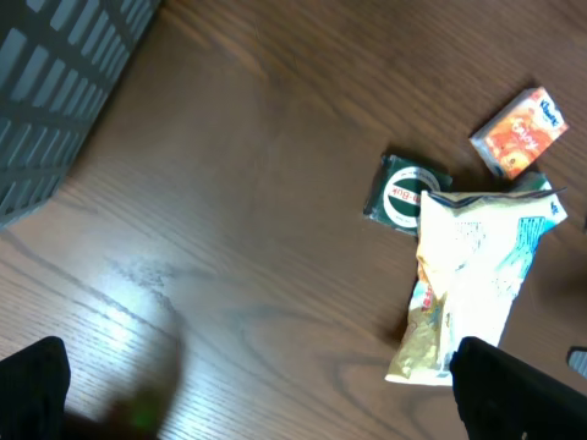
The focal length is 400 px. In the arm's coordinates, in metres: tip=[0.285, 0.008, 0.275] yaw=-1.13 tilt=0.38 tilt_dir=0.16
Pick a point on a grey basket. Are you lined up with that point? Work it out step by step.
Grey basket: at (25, 60)
Spot straight below the gripper: (222, 229)
Error right in the image ≈ -0.092 m
Error up in the image ≈ 0.095 m
Image right, in the arm's axes = (cos(yaw), sin(yaw)) = (cos(-1.13), sin(-1.13)) = (0.427, -0.904)
Image up, in the arm's axes = (-sin(yaw), cos(yaw)) = (0.904, 0.427)
Move = error right × image right + error up × image up = -0.092 × (0.427, -0.904) + 0.095 × (0.904, 0.427) = (0.047, 0.124) m
New position = tip + move = (0.285, 0.008) + (0.047, 0.124) = (0.332, 0.132) m
Distance to move = √(0.047² + 0.124²) = 0.133 m
Lined up (within 0.02 m)? 0.133 ≥ 0.02, so no
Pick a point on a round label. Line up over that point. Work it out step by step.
Round label: at (413, 179)
Spot straight below the gripper: (222, 229)
Error right in the image ≈ 0.173 m
Error up in the image ≈ 0.050 m
Image right, in the arm's axes = (cos(yaw), sin(yaw)) = (cos(-1.13), sin(-1.13)) = (0.427, -0.904)
Image up, in the arm's axes = (-sin(yaw), cos(yaw)) = (0.904, 0.427)
Move = error right × image right + error up × image up = 0.173 × (0.427, -0.904) + 0.050 × (0.904, 0.427) = (0.119, -0.135) m
New position = tip + move = (0.285, 0.008) + (0.119, -0.135) = (0.404, -0.127) m
Distance to move = √(0.119² + (-0.135)²) = 0.180 m
Lined up already (within 0.02 m)? 0.180 ≥ 0.02, so no
